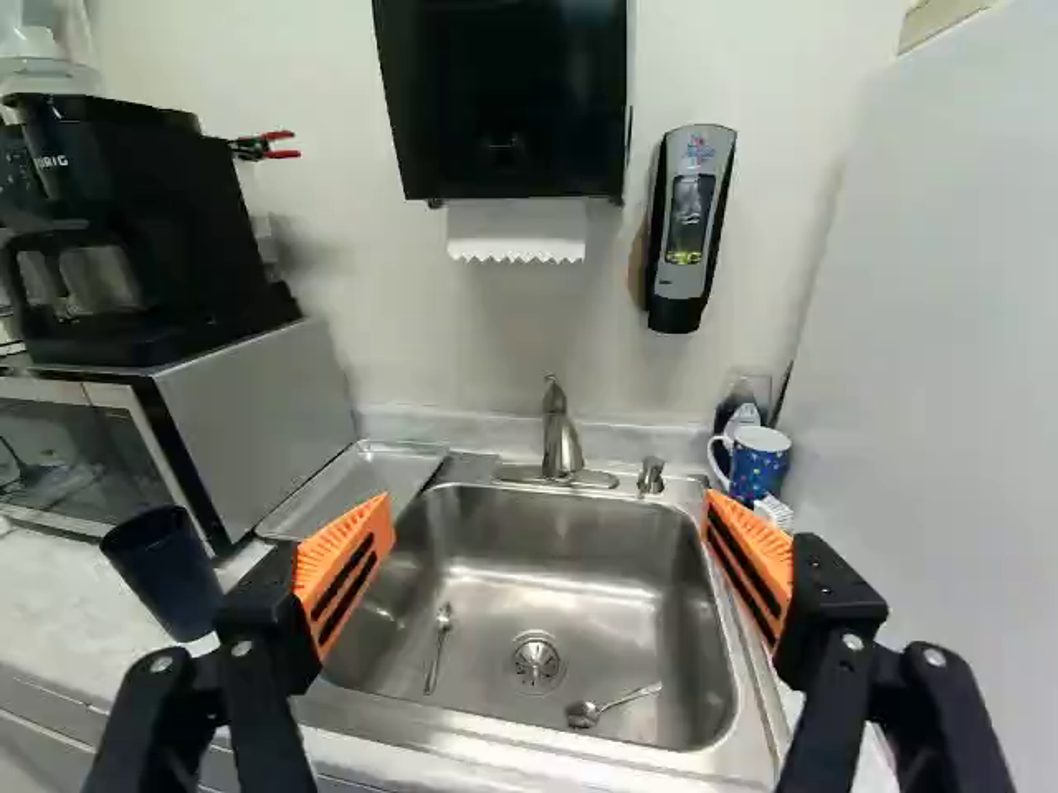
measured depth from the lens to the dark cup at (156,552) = 43.7 cm
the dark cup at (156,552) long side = 17.6 cm
